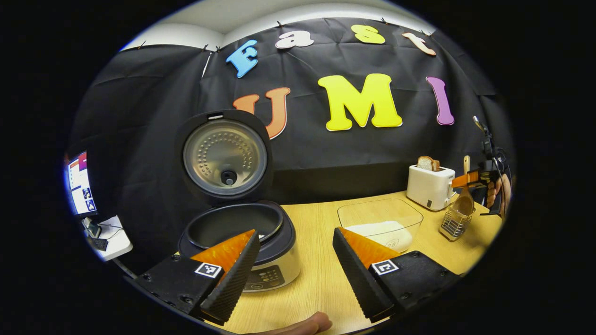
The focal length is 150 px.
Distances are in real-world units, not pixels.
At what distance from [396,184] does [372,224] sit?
0.338m

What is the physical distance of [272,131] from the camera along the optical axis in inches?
24.76

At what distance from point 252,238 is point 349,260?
0.279 ft

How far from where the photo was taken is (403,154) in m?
0.508

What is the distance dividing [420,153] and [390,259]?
0.642 metres

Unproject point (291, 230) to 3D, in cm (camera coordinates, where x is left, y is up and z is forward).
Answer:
(1.0, -11.2, 21.4)

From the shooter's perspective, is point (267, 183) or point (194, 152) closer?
point (194, 152)

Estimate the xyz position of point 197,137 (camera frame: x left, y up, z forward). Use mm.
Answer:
(199, 68, 244)

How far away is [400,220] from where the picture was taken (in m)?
0.363

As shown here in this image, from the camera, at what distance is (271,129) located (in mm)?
630

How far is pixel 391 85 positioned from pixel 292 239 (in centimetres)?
69.1

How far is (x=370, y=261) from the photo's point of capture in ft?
0.237

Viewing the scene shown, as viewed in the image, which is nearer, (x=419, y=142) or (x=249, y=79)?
(x=419, y=142)

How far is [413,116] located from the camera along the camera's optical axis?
0.449 meters

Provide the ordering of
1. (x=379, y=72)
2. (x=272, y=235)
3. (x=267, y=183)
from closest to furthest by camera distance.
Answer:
(x=272, y=235) → (x=267, y=183) → (x=379, y=72)

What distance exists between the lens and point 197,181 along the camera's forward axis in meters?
0.277

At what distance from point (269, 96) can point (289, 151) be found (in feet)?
1.061

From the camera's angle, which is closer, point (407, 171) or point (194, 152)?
point (194, 152)

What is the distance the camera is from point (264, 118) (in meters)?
0.637

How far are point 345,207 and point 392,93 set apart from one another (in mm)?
569

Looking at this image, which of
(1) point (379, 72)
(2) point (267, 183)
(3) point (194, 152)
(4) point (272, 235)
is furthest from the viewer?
(1) point (379, 72)

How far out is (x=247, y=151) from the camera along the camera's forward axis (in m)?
0.305

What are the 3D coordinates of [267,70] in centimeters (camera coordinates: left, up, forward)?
(15.8, 58.2, 62.0)
